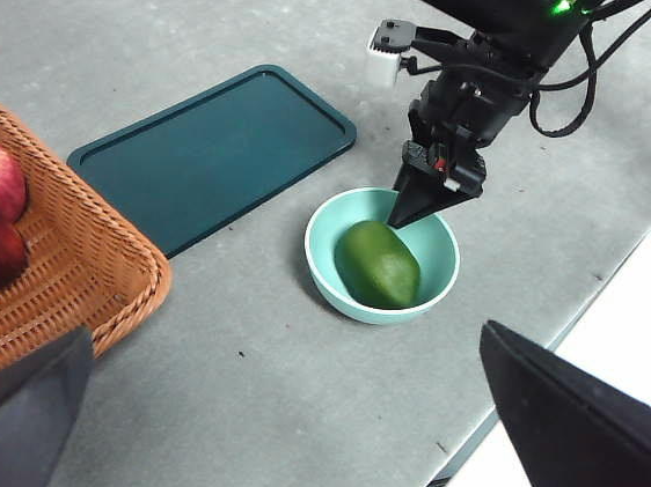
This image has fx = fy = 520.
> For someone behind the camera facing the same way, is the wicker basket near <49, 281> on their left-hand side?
Yes
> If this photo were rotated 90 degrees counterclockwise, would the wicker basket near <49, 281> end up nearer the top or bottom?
Bottom
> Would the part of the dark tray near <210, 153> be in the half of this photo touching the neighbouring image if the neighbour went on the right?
No
